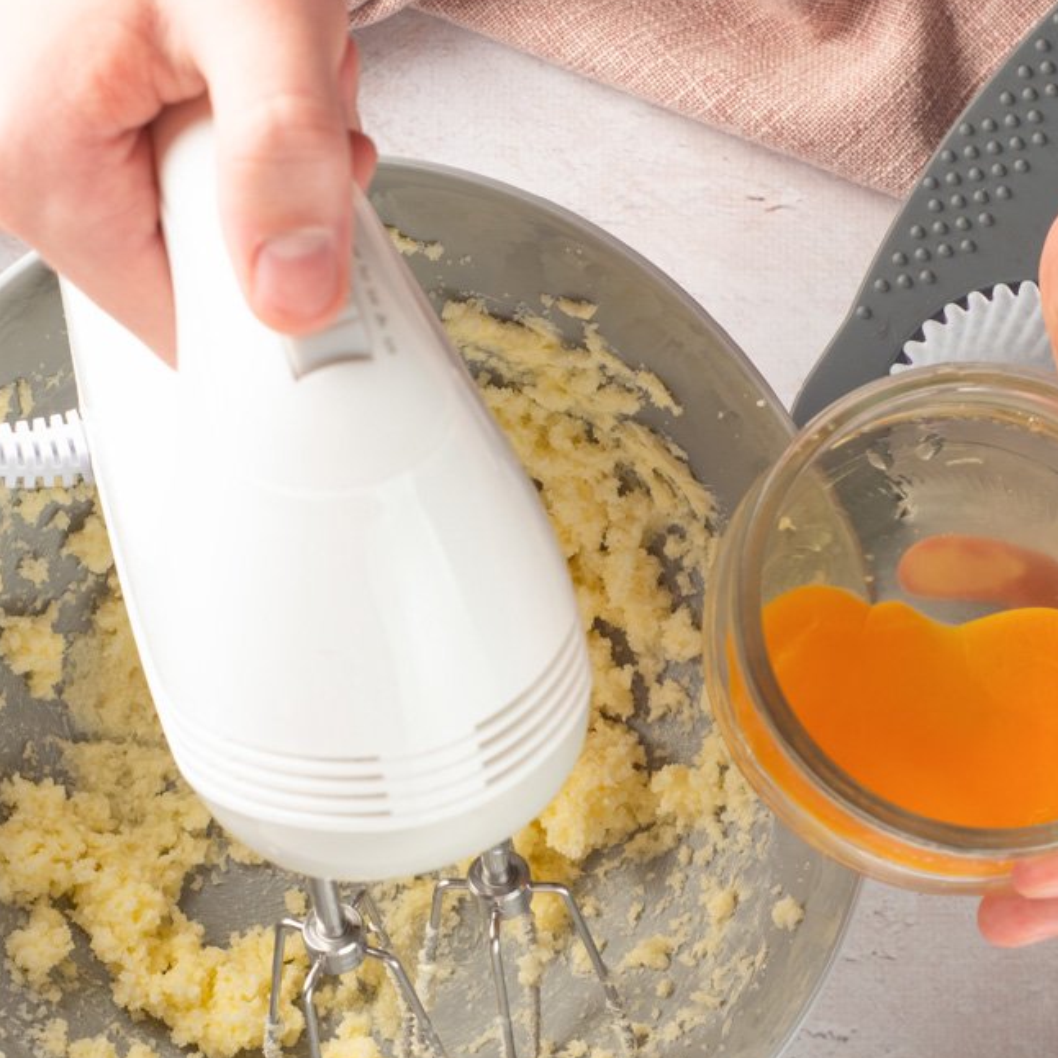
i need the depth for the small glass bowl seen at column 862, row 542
19.8 in.

